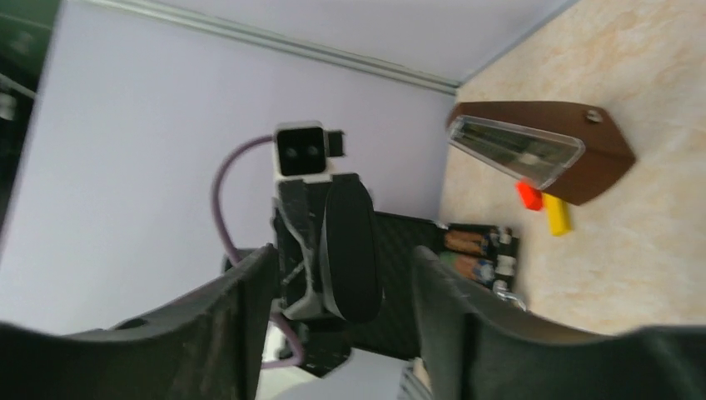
The distance between the lens and point (343, 207) is 0.231 meters.
Along the camera's viewing axis, point (316, 189) is 0.274 meters out.
The segment joining point (316, 189) and point (129, 19) has a length of 0.826 meters.
The z-distance from the camera to point (206, 252) is 0.819 meters.
Measured from the camera, point (300, 353) is 0.351 meters away.
